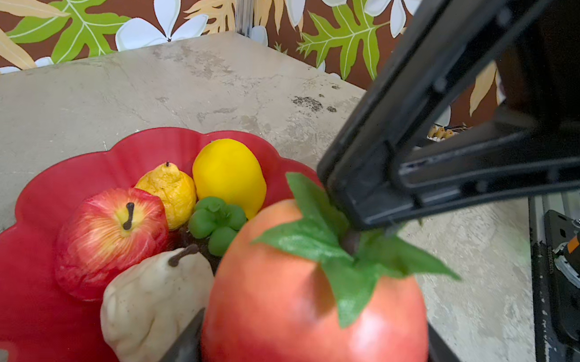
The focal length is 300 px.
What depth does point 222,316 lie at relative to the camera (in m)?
0.073

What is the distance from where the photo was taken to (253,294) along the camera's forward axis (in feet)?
0.226

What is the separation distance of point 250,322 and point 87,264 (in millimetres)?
170

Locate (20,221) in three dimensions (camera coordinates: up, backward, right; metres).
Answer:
(-0.025, -0.222, -0.186)

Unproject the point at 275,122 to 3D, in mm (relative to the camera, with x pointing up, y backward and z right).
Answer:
(88, -468, -22)

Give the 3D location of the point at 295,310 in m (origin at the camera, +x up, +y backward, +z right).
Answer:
(-0.026, -0.066, 0.001)

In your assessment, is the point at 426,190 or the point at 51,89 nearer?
the point at 426,190

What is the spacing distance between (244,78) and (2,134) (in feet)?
1.124

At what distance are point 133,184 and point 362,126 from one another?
0.286m

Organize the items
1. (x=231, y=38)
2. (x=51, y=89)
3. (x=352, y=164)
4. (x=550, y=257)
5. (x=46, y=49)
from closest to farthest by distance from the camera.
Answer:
1. (x=352, y=164)
2. (x=550, y=257)
3. (x=51, y=89)
4. (x=46, y=49)
5. (x=231, y=38)

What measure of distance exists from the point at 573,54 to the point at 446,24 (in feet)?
0.105

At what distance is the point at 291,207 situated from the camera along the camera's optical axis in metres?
0.082

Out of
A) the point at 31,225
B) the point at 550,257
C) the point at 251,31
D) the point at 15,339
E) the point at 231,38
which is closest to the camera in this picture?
the point at 15,339

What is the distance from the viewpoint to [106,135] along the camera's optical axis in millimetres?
381

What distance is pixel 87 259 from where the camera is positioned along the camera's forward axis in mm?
193

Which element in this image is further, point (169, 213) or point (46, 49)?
point (46, 49)

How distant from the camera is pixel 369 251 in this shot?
2.88 inches

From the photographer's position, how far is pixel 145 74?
50.9 cm

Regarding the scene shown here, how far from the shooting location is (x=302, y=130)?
1.522 feet

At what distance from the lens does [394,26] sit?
1.957 ft

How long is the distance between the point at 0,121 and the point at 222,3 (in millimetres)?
535

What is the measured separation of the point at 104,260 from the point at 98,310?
0.166 ft

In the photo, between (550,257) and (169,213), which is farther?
(550,257)
